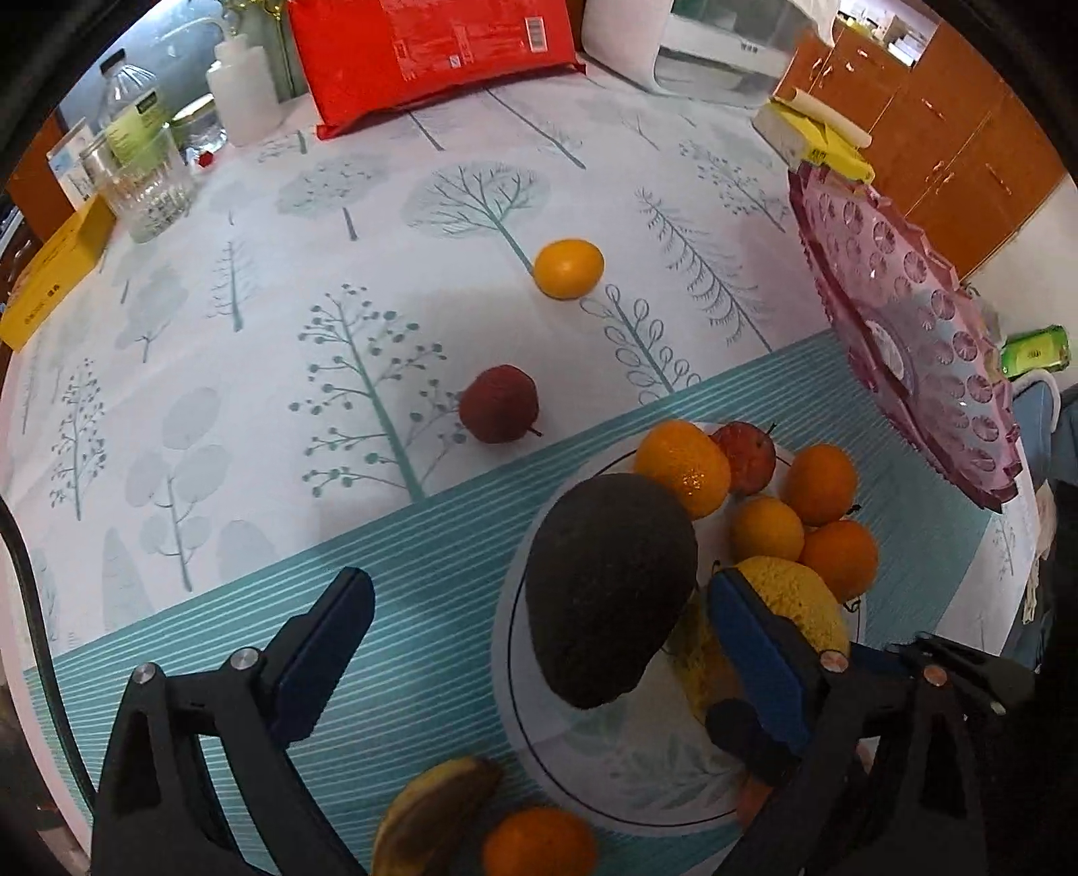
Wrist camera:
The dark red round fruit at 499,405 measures 0.03 meters across.
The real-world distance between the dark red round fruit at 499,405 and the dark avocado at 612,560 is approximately 0.07 meters.
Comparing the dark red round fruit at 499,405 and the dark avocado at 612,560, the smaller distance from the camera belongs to the dark avocado.
